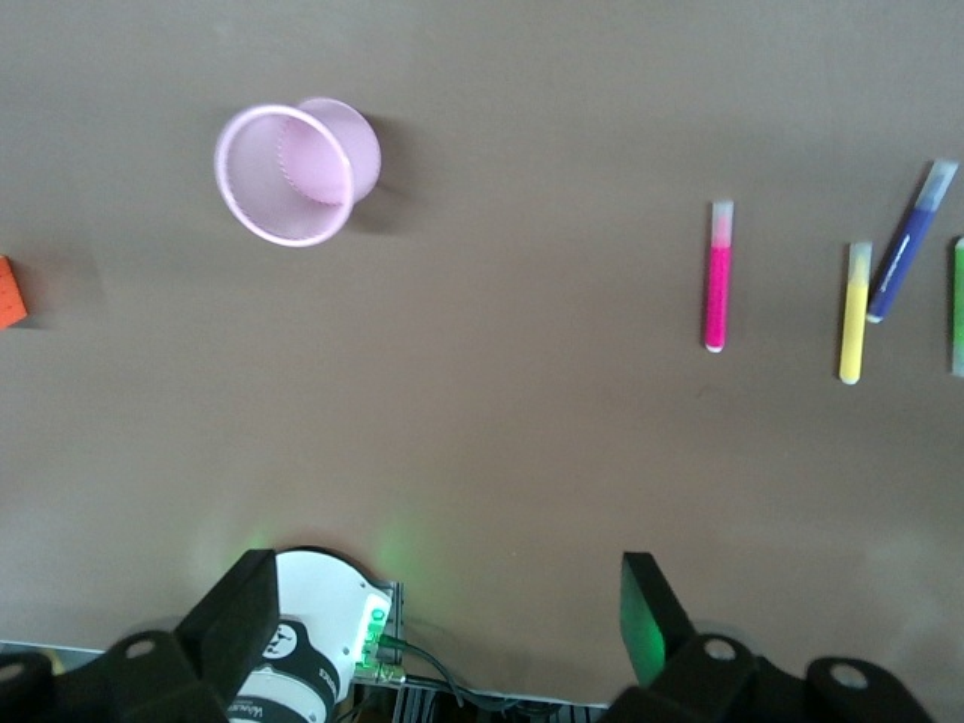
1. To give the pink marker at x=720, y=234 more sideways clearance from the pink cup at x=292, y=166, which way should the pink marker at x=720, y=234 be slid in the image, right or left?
Right
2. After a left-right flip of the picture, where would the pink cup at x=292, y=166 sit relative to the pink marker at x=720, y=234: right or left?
Right
